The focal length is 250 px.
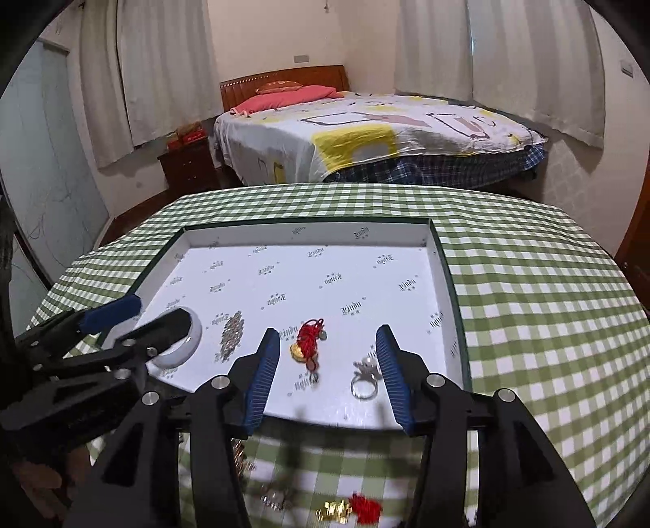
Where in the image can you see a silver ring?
(365, 386)

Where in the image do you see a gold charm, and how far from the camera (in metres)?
(307, 343), 0.183 metres

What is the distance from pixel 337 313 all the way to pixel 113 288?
356 mm

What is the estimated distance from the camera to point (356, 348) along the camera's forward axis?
0.617ft

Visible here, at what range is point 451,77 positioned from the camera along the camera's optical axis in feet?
3.77

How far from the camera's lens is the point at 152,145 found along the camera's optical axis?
5.527 ft

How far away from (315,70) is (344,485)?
2.96 meters

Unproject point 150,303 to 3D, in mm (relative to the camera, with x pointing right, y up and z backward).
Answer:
(-221, -39, -251)

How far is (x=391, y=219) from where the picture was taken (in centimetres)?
26.1

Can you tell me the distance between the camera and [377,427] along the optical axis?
139 millimetres

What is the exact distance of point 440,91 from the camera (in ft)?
4.27

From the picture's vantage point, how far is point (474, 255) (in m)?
0.25

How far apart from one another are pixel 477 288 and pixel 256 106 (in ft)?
6.76

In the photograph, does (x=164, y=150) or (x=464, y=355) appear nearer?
(x=464, y=355)

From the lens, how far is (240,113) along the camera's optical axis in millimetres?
1617

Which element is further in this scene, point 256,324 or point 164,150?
point 164,150

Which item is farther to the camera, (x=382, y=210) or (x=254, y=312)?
(x=382, y=210)

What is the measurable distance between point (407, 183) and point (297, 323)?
509 mm

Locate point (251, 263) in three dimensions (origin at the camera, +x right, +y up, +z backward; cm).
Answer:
(-9.0, 0.9, -28.2)
